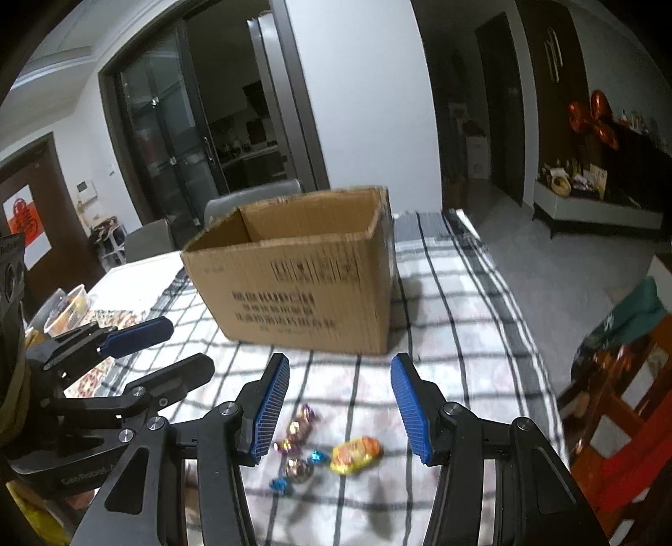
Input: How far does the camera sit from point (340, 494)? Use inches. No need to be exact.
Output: 7 inches
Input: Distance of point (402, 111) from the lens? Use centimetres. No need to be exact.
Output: 100 centimetres
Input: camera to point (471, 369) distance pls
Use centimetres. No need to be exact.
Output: 25 centimetres
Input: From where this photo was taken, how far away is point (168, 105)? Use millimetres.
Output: 1095 millimetres
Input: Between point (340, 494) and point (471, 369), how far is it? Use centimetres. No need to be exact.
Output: 18 centimetres
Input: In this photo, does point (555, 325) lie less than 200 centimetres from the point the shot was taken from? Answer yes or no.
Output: Yes
